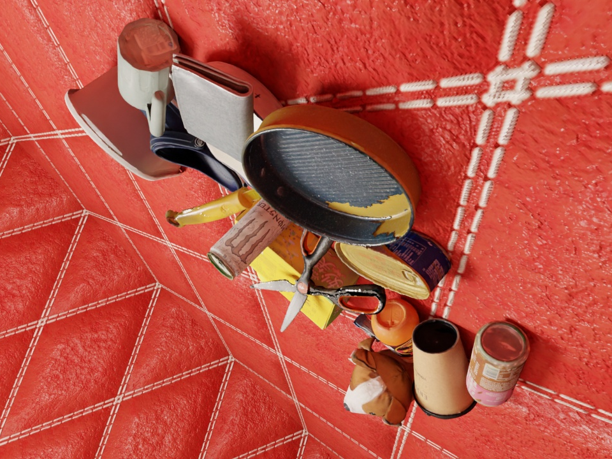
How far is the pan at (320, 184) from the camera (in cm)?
68.2
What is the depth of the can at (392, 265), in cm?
71.0
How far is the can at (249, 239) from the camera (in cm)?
87.0
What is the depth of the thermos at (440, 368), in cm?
81.1
